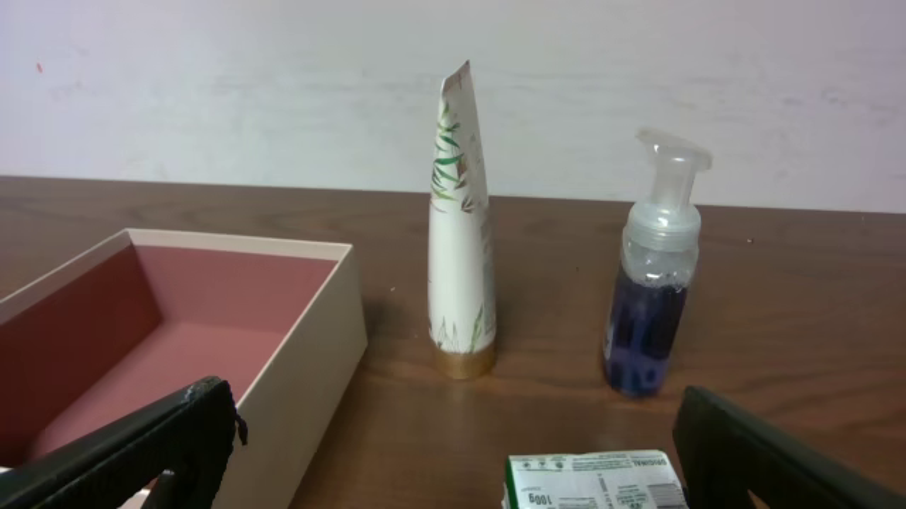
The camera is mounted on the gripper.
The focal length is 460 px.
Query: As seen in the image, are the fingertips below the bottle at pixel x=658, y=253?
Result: yes
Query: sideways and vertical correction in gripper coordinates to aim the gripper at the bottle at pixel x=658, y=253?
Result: 12.0 centimetres to the right, then 3.9 centimetres down
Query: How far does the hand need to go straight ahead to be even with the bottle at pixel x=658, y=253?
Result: 16.9 centimetres
